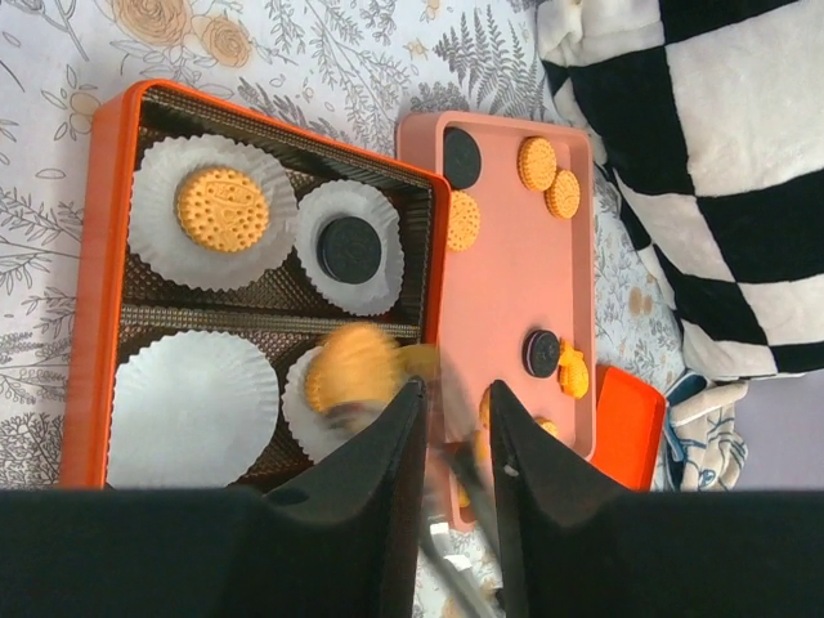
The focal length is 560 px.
If the empty cup were nudged slightly to the right from the camera's view, would the empty cup and the black cookie at <348, 249> end up further apart or closer together? Return JSON.
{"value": "closer together"}
If the black cookie at <348, 249> were mistakenly moved to exactly where the empty cup is, would it shift to the right or left? Return JSON.
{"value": "left"}
Viewing the camera frame correctly, on which side of the gripper is the golden cookie at <222, 206>, right or left? Return JSON.
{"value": "left"}
